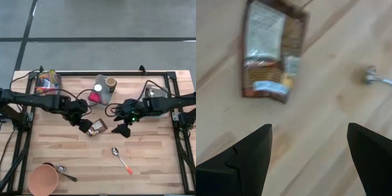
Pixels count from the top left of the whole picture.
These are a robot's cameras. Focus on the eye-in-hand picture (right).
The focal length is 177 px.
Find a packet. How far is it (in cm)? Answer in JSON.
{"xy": [272, 54], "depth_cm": 19.4}
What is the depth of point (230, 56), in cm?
19.1
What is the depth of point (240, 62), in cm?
19.7
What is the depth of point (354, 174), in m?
0.335
